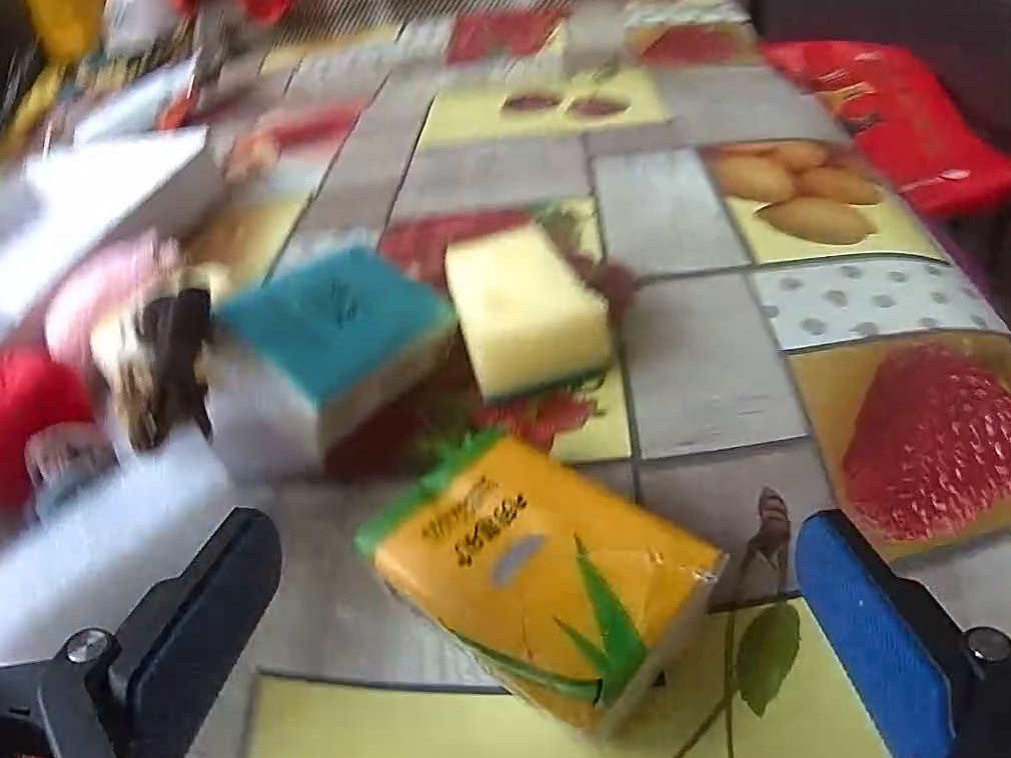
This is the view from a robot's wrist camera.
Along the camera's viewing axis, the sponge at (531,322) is 19.1 centimetres out.
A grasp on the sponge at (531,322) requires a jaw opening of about 4.2 centimetres.
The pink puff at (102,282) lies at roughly 21.8 centimetres from the camera.
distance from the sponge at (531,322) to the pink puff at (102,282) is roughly 18.8 centimetres
